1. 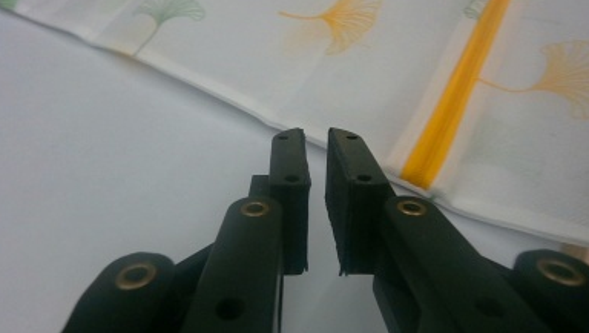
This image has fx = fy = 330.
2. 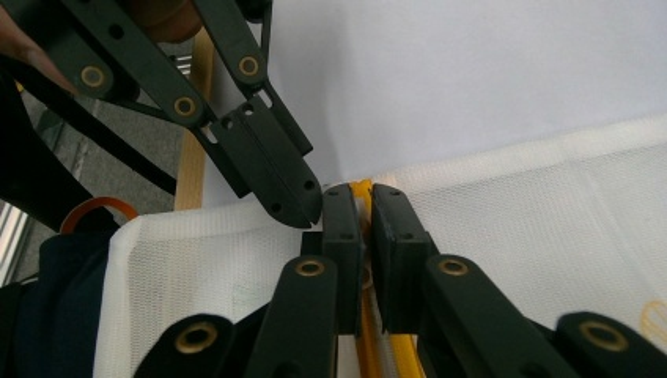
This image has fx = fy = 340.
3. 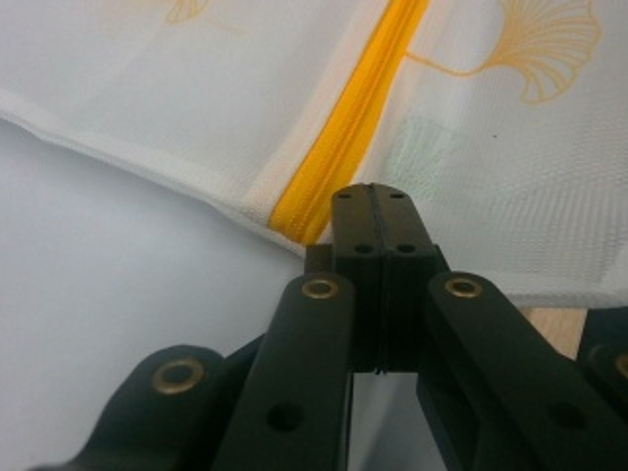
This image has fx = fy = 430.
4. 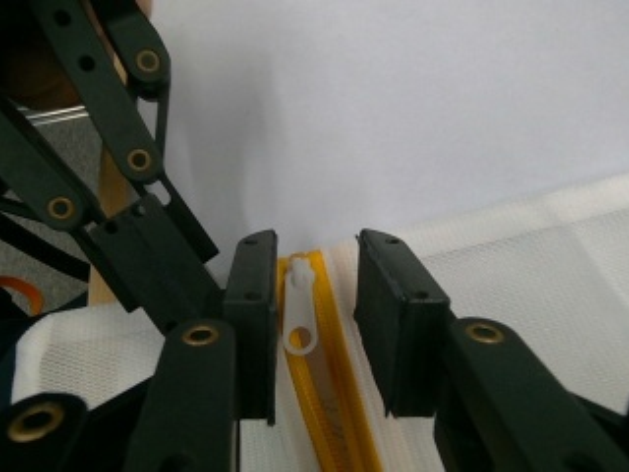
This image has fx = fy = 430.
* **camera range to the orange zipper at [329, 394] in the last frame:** 10.8 cm.
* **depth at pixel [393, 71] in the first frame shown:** 18.0 cm.
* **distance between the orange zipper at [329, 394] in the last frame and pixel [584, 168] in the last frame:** 10.4 cm.
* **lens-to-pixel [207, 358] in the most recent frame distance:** 6.1 cm.
